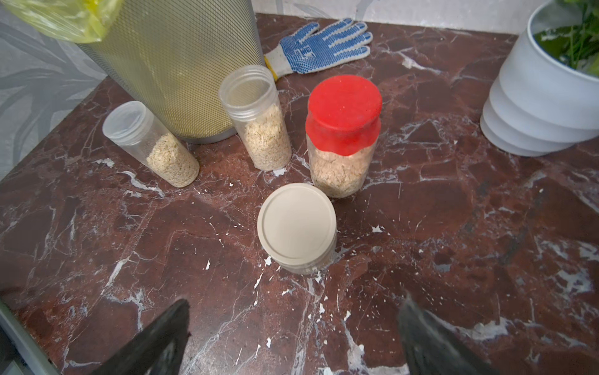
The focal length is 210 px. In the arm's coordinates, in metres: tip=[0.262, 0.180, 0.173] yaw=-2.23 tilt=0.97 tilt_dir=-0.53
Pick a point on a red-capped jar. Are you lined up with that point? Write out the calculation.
Red-capped jar: at (343, 129)
Spot straight below the gripper: (319, 310)
Offset right in the picture ≈ 0.036 m
Offset up in the picture ≈ 0.124 m
Picture right, in the arm's axes = (cos(yaw), sin(yaw)) = (cos(-2.23), sin(-2.23)) = (-0.612, -0.790)
Picture up, in the arm's axes = (-sin(yaw), cos(yaw)) = (0.790, -0.612)
Move = offset right · picture right + offset up · picture up = 0.036 · (-0.612, -0.790) + 0.124 · (0.790, -0.612) = (0.076, -0.104) m
New position = tip + move = (0.262, 0.180) + (0.076, -0.104) = (0.338, 0.076) m
Length of the move = √(0.076² + (-0.104)²) = 0.129 m
Lined up (within 0.02 m)? 0.129 ≥ 0.02, so no
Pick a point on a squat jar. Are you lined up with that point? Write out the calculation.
Squat jar: at (296, 227)
Spot straight below the gripper: (319, 310)
Offset right in the picture ≈ -0.013 m
Offset up in the picture ≈ 0.064 m
Picture right, in the arm's axes = (cos(yaw), sin(yaw)) = (cos(-2.23), sin(-2.23)) = (-0.612, -0.790)
Picture up, in the arm's axes = (-sin(yaw), cos(yaw)) = (0.790, -0.612)
Move = offset right · picture right + offset up · picture up = -0.013 · (-0.612, -0.790) + 0.064 · (0.790, -0.612) = (0.059, -0.029) m
New position = tip + move = (0.262, 0.180) + (0.059, -0.029) = (0.321, 0.151) m
Length of the move = √(0.059² + (-0.029)²) = 0.066 m
Lined up (within 0.02 m)? 0.066 ≥ 0.02, so no
